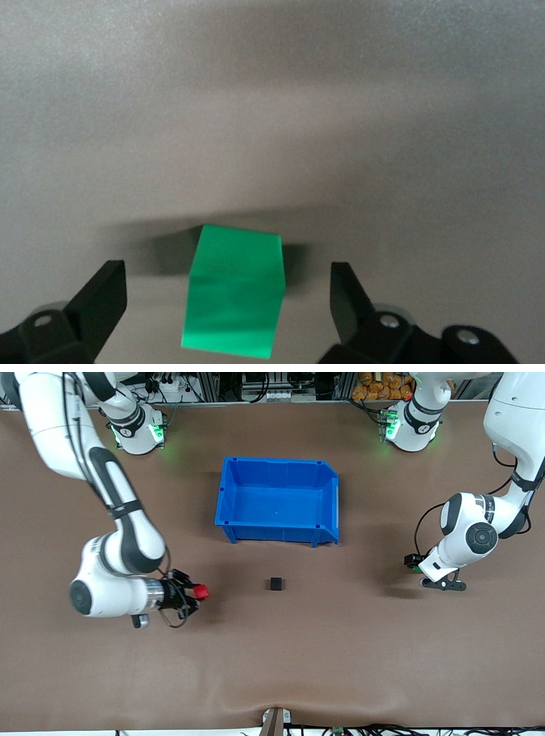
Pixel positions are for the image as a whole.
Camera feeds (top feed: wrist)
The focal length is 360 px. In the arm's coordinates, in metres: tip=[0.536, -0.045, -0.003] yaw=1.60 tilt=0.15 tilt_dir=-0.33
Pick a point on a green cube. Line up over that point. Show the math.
Green cube: pixel (234, 302)
Where the gripper would land: (228, 285)
Offset right in the picture ≈ 0.007 m
Offset up in the picture ≈ 0.016 m (as if seen from straight overhead; perspective puts the point's pixel below the landing spot)
Picture right, in the arm's axes = (cos(yaw), sin(yaw)) = (cos(1.60), sin(1.60)) = (-0.029, 1.000)
Picture up, in the arm's axes = (-sin(yaw), cos(yaw)) = (-1.000, -0.029)
Move = offset right × picture right + offset up × picture up = 0.007 × (-0.029, 1.000) + 0.016 × (-1.000, -0.029) = (-0.016, 0.007) m
New position = tip + move = (0.536, -0.045) + (-0.016, 0.007) = (0.520, -0.038) m
Distance to move = √((-0.016)² + 0.007²) = 0.017 m
Lined up to begin with (within 0.02 m)? 0.017 < 0.02, so yes
